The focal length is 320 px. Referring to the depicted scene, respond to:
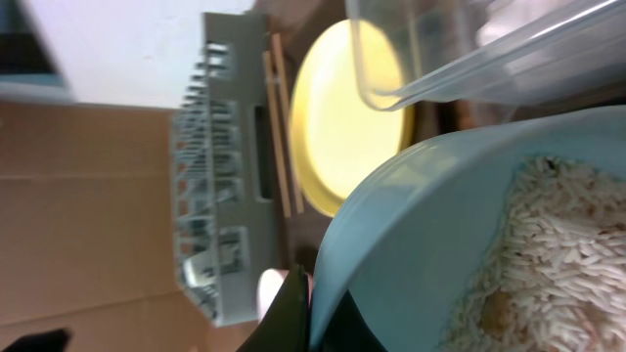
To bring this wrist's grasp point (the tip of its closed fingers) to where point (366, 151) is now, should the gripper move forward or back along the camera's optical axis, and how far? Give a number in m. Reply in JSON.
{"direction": "forward", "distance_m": 0.195}

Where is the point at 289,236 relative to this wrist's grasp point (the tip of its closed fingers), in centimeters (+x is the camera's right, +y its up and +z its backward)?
(-3.0, -5.2, -35.2)

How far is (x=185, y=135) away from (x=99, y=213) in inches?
15.96

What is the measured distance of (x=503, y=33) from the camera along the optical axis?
158 mm

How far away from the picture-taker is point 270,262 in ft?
1.496

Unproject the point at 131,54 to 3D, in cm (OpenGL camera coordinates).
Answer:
(-41.2, 27.8, -72.5)

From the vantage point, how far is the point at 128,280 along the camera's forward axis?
940 mm

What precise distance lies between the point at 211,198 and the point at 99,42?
511mm

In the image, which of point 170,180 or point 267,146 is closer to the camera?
point 267,146

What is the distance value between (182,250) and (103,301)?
1.007ft

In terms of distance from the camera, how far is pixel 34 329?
2.706 ft

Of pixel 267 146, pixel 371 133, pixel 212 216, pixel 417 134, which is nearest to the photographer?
pixel 417 134

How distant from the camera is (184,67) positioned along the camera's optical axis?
2.583 ft

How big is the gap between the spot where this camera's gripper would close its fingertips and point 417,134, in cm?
17.4

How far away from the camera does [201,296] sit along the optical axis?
1.895 ft

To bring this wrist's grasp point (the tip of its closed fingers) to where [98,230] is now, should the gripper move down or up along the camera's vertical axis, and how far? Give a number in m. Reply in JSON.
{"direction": "down", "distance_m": 0.128}

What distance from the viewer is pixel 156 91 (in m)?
0.922

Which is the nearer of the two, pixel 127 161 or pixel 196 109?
pixel 196 109

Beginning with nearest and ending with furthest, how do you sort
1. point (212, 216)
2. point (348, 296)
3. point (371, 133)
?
point (348, 296) < point (371, 133) < point (212, 216)

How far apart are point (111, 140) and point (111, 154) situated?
0.046m

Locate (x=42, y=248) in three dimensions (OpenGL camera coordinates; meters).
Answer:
(-0.728, -0.202, -0.854)

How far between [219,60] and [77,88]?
678 millimetres

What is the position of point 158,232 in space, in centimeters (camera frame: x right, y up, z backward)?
(-47.8, -18.2, -99.9)

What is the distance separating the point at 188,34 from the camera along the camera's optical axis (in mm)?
650

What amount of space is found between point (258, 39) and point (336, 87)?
24.6 cm

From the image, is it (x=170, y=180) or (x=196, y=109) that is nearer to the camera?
(x=196, y=109)

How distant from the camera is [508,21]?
155 mm
